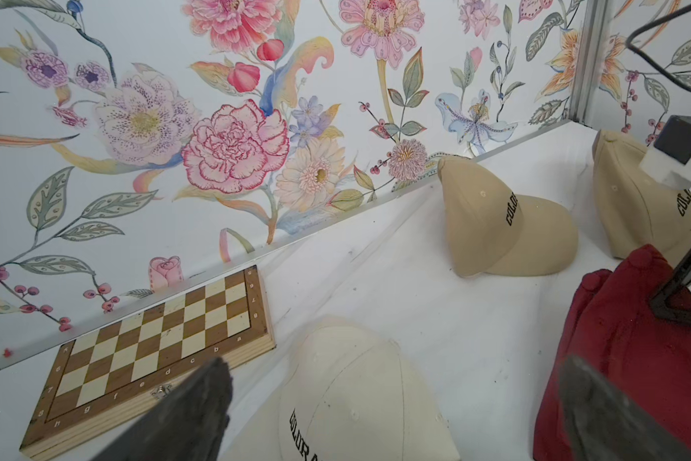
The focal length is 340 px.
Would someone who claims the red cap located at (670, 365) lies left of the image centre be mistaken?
yes
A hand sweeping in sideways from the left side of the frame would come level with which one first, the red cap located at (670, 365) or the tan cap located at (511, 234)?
the tan cap
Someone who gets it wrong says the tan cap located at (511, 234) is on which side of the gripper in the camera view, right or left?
left
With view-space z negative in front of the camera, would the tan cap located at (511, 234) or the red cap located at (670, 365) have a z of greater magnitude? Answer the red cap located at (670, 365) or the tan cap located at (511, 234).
the tan cap
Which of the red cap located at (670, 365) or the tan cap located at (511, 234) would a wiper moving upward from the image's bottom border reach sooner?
the red cap
